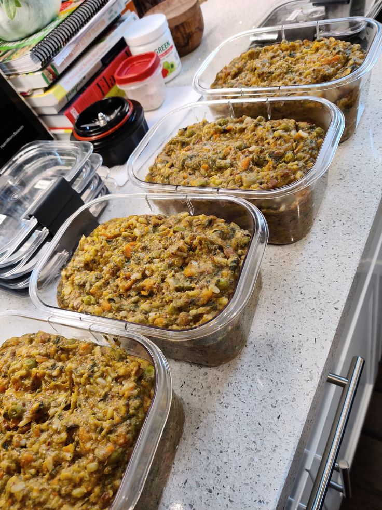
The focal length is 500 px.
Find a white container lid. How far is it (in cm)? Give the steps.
Position in the image: (146, 29)
Opposite edges: (125, 40), (166, 19)
Size in pixels = √((166 − 125)² + (40 − 19)²) = 46 px
Actual size ≈ 6.2 cm
Distance from the camera = focal length × actual size / size in pixels = 500 × 6.2 / 46 = 67.4 cm
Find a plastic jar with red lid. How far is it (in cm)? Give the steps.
Position in the image: (142, 80)
Opposite edges: (131, 56), (156, 108)
Size in pixels = √((156 − 131)² + (108 − 56)²) = 58 px
Actual size ≈ 7.6 cm
Distance from the camera = focal length × actual size / size in pixels = 500 × 7.6 / 58 = 65.5 cm
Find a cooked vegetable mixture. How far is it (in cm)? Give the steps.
Position in the image: (155, 269)
Opposite edges: (59, 284), (243, 258)
Size in pixels = √((243 − 59)² + (284 − 258)²) = 186 px
Actual size ≈ 16.2 cm
Distance from the camera = focal length × actual size / size in pixels = 500 × 16.2 / 186 = 43.5 cm
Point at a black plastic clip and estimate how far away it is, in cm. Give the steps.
Position in the image: (57, 205)
Opposite edges: (42, 225), (71, 186)
Size in pixels = √((71 − 42)² + (225 − 186)²) = 49 px
Actual size ≈ 5.0 cm
Distance from the camera = focal length × actual size / size in pixels = 500 × 5.0 / 49 = 51.0 cm
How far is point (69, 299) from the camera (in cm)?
45.2
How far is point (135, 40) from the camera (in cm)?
67.9
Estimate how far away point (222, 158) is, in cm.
49.7
